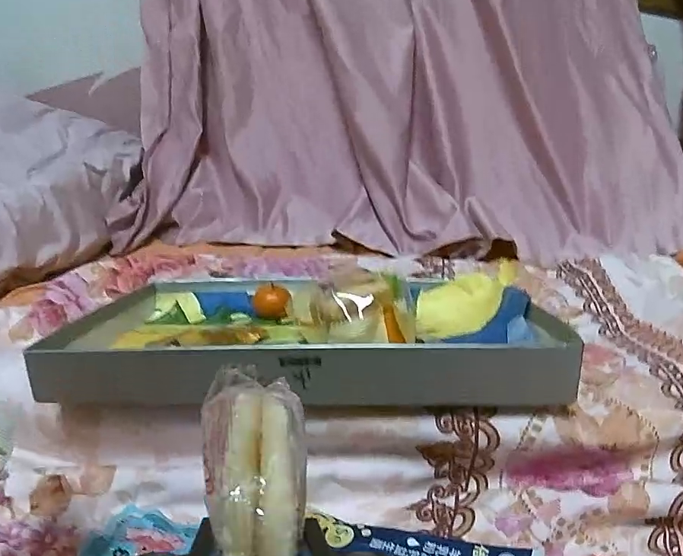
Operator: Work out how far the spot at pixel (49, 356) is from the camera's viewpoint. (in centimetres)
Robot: Measured from the camera, the spot at pixel (49, 356) is 31.7 centimeters away.
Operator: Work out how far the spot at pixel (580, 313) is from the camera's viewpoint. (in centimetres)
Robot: Measured from the camera, the spot at pixel (580, 313) is 52.4 centimeters away.
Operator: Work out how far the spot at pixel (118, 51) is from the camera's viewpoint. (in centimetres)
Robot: Measured from the camera, the spot at pixel (118, 51) is 137.0 centimeters away.
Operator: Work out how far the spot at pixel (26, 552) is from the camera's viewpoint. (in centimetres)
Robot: Measured from the camera, the spot at pixel (26, 552) is 28.7 centimeters away.
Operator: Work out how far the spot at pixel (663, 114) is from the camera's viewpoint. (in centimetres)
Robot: Measured from the camera, the spot at pixel (663, 114) is 97.6 centimeters away.
